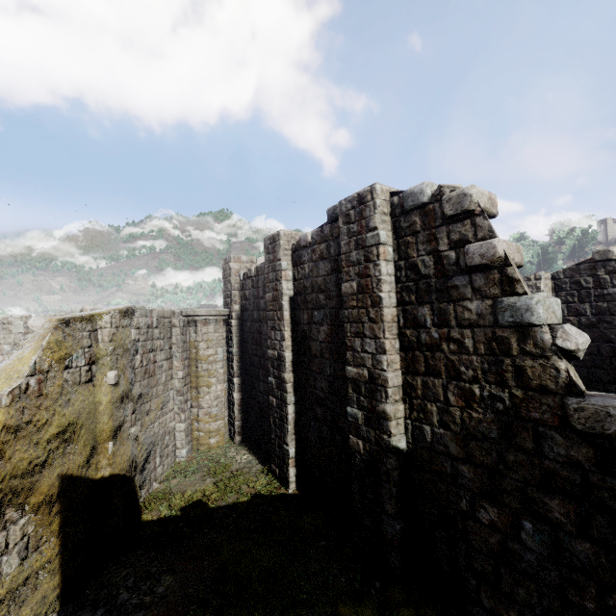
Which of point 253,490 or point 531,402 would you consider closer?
point 531,402

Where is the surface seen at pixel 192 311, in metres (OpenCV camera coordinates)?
(-4.99, 0.15, 13.37)

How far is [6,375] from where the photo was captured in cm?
560

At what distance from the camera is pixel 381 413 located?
645 cm

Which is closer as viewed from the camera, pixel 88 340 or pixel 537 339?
pixel 537 339

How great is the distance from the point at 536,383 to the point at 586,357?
9.58 m

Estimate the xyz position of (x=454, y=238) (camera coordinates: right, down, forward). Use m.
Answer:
(2.64, -1.25, 5.54)

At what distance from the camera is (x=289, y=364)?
9.94 meters

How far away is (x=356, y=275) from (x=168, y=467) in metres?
10.7

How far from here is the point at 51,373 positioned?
6312 millimetres

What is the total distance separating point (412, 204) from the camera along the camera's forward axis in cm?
623

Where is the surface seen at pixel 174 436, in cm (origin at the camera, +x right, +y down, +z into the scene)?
(-547, 527, 1263)

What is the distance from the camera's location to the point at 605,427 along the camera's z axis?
152 inches

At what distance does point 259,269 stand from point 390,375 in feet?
25.6

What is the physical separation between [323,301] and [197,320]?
724cm

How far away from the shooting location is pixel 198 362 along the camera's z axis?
13578mm

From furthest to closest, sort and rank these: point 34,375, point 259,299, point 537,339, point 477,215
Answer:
point 259,299 > point 34,375 > point 477,215 > point 537,339

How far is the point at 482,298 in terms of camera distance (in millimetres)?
5145

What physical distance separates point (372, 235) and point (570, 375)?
13.5 ft

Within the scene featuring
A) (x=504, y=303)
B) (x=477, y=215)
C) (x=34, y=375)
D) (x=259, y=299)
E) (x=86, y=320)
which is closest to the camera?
(x=504, y=303)

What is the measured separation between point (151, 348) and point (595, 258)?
52.7 feet

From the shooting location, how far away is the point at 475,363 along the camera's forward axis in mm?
5246

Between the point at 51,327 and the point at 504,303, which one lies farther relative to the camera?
the point at 51,327
